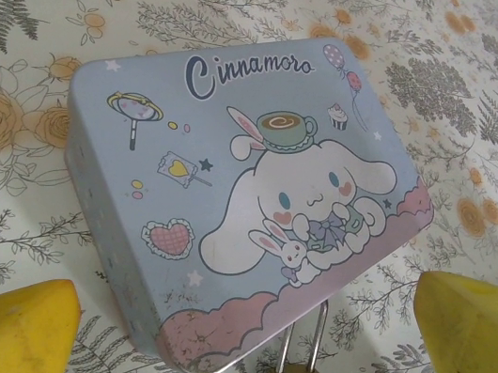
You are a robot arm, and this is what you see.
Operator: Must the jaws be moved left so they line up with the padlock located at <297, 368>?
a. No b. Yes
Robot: a. No
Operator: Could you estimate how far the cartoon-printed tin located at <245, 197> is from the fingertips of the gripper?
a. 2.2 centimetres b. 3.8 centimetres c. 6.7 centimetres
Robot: c. 6.7 centimetres
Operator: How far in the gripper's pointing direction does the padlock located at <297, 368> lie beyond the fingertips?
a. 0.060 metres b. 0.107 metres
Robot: a. 0.060 metres
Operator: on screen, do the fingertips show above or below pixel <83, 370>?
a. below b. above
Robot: b. above
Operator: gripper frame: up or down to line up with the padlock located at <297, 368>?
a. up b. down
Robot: b. down
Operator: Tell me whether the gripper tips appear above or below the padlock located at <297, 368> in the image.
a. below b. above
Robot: b. above
